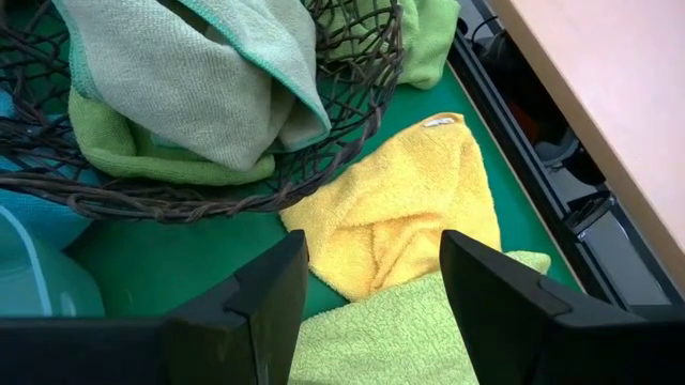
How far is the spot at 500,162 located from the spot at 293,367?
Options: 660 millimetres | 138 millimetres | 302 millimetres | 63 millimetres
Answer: 302 millimetres
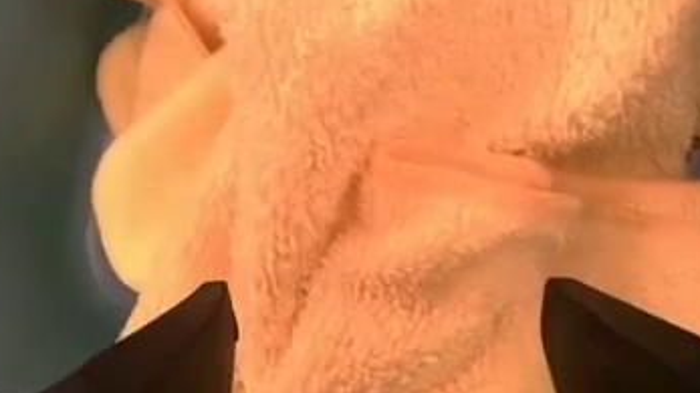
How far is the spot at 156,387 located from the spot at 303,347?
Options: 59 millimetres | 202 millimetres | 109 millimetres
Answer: 59 millimetres
